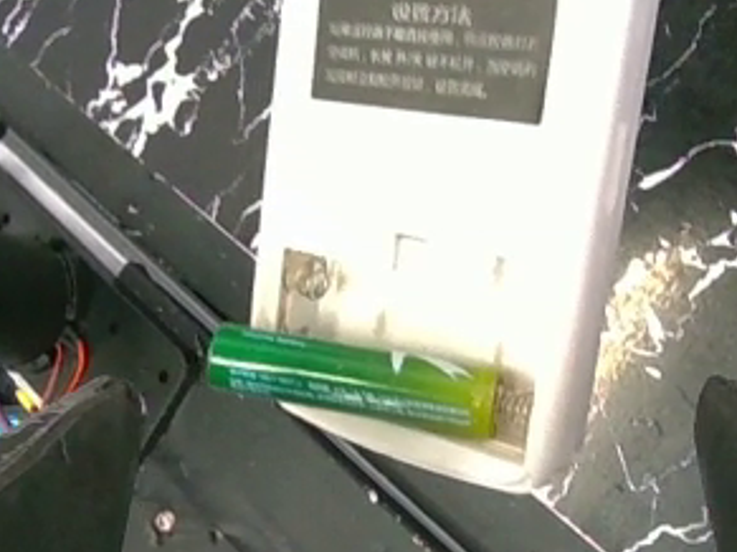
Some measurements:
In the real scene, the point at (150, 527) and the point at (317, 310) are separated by 33.3 cm, point to point.
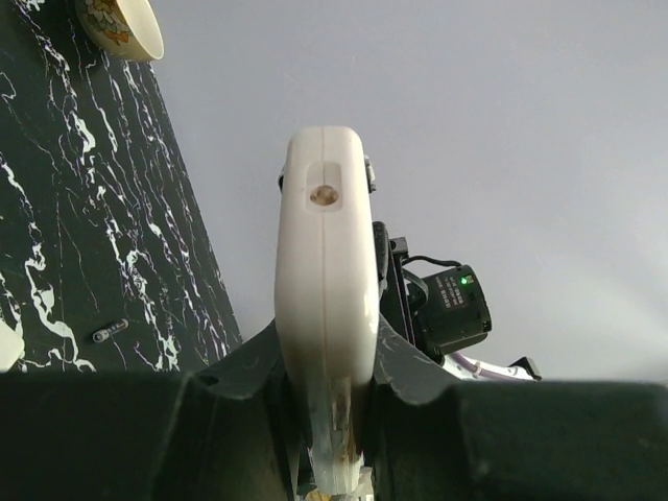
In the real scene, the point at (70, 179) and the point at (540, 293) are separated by 77.7 cm, point to point.
